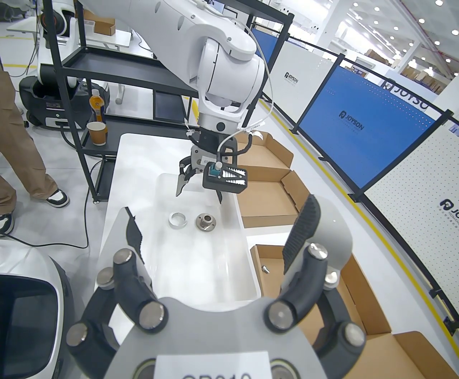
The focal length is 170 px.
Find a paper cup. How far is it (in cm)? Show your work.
Location: (96, 128)
Edge pixels: (95, 121), (96, 145)
Size in the image = √((96 - 95)² + (145 - 121)²) = 24 px
True size ≈ 10.8 cm
Depth = focal length × true size / size in the image = 170 × 10.8 / 24 = 76.5 cm
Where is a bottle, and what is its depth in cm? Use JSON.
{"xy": [96, 102], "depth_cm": 77.4}
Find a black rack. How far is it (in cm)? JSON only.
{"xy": [96, 63], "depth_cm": 65.1}
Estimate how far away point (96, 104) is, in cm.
78.1
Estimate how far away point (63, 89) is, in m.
0.57
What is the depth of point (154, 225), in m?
0.42
